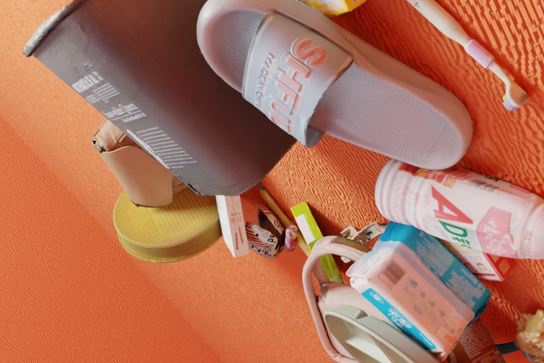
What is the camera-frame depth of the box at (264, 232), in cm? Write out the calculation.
Opposite edges: (264, 206), (264, 256)
Physical size across the line of sight ≈ 8.3 cm
Apparent size = 256 - 206 = 50 px
Focal length ≈ 610 px
Depth = focal length · physical size / apparent size = 610 · 8.3 / 50 = 101.3 cm
